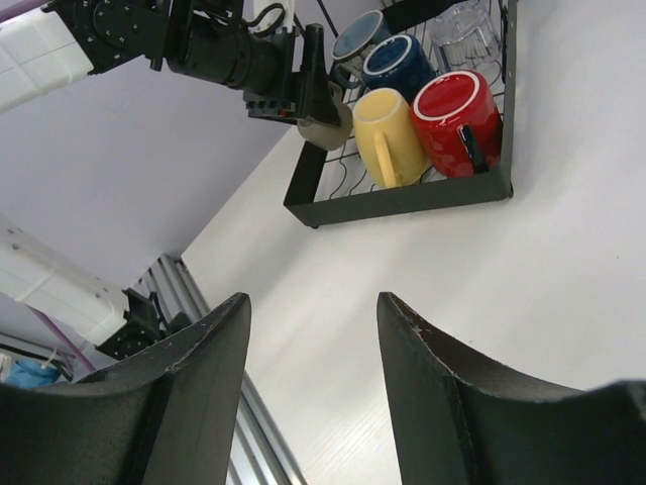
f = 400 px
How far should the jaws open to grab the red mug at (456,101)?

8.2 centimeters

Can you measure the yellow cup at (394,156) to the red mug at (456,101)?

9.0 centimeters

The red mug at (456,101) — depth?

40.1 centimeters

